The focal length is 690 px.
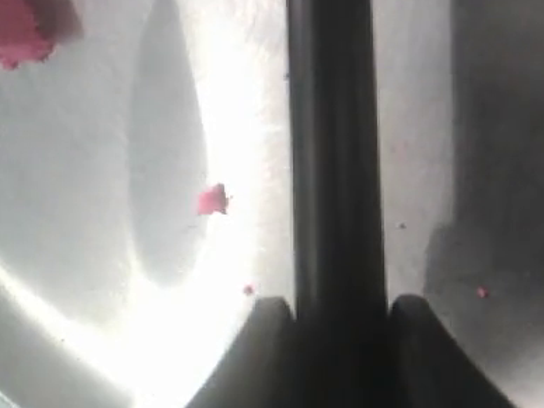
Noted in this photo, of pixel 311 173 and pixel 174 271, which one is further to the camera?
pixel 174 271

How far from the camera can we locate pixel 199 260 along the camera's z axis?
0.557ft

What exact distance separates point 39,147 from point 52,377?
0.063m

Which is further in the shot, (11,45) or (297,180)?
(11,45)

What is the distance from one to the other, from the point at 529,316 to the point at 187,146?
84 millimetres

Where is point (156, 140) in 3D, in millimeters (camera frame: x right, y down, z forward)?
(-27, -15, 167)

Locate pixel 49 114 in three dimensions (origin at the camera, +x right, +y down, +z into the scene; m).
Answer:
(-0.056, -0.023, 0.183)

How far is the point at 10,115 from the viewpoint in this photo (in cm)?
19.0

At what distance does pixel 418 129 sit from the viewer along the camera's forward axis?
134 millimetres

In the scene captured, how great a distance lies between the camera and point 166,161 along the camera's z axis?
0.167 m

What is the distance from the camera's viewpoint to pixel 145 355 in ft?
0.610

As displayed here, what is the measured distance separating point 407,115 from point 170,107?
5.7 centimetres

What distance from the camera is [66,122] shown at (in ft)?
0.592

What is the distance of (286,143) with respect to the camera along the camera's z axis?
0.489 ft

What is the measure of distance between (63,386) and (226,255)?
67 mm

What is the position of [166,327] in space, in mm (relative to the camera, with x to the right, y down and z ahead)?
(-27, 32, 181)

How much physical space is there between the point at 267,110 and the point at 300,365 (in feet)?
0.196

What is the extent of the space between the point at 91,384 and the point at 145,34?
97 mm

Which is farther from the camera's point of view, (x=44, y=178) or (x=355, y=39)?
(x=44, y=178)

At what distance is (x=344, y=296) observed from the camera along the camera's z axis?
108 mm

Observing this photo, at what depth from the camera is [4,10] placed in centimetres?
16.8
